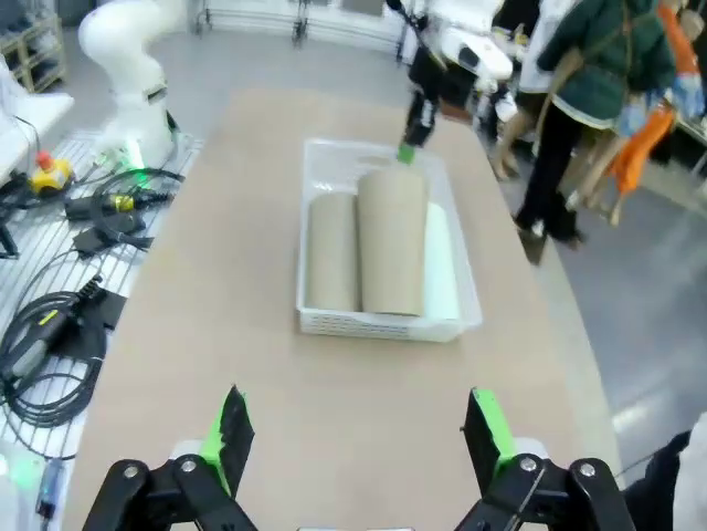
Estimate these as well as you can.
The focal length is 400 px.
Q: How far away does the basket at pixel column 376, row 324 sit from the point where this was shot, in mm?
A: 447mm
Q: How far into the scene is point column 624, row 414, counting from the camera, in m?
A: 1.529m
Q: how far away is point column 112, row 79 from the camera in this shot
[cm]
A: 60.7cm
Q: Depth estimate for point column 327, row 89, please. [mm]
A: 2775mm
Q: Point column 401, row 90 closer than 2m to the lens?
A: Nope
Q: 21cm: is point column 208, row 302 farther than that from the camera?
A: Yep
